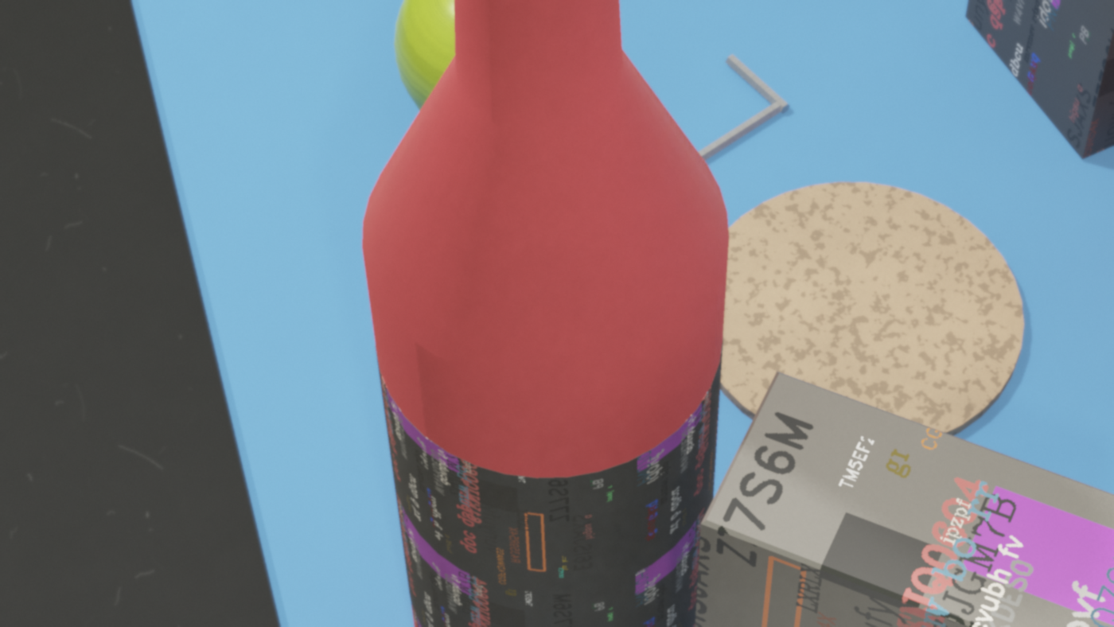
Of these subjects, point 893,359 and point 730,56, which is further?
point 730,56

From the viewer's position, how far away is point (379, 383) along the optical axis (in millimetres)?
717

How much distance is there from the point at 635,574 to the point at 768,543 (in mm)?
97

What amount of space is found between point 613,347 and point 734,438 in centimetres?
21.9

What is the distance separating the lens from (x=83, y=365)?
1680 millimetres

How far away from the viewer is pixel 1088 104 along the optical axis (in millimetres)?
742

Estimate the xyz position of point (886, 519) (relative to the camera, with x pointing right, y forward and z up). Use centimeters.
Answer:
(6.3, 47.5, -3.9)

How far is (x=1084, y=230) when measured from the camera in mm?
745

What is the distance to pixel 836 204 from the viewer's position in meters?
0.75

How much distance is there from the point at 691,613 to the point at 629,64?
0.18m

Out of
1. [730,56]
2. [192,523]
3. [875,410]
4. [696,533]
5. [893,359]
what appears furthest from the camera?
[192,523]

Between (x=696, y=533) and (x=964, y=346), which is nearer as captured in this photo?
(x=696, y=533)

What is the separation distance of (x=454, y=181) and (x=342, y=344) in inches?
10.02

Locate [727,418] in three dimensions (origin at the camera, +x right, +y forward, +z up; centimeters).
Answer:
(4.9, 70.8, -3.0)

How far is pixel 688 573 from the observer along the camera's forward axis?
0.59 m

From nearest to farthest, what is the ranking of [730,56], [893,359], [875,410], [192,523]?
[875,410] < [893,359] < [730,56] < [192,523]

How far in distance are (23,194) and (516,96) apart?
1362 millimetres

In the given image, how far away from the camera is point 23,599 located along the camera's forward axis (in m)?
1.58

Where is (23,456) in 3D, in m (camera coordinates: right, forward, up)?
(-0.351, 1.638, -0.094)

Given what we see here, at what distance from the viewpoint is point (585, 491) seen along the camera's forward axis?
1.732ft

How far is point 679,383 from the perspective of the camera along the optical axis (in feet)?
1.69

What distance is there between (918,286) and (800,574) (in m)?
0.27
